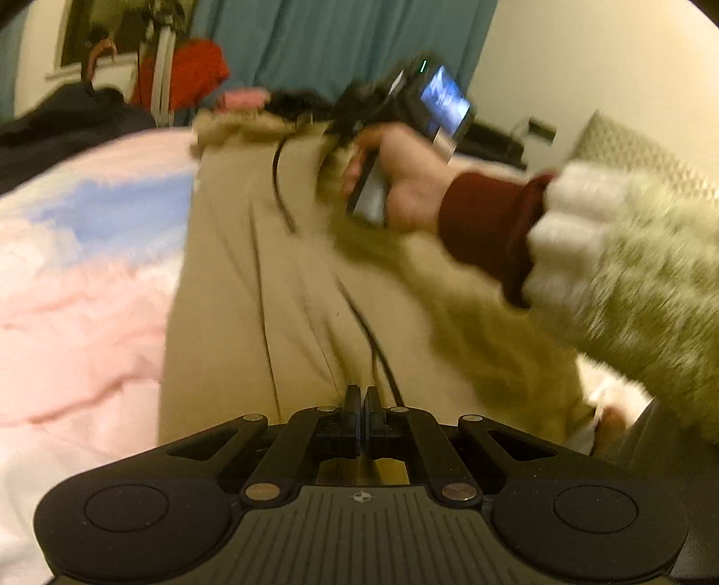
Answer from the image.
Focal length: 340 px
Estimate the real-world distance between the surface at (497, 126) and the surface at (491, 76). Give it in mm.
349
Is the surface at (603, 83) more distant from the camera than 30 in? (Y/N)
Y
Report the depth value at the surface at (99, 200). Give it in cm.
27.3
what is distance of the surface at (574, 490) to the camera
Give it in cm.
5.3
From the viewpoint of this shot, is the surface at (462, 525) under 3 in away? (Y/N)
Y
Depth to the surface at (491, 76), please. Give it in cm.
155.4
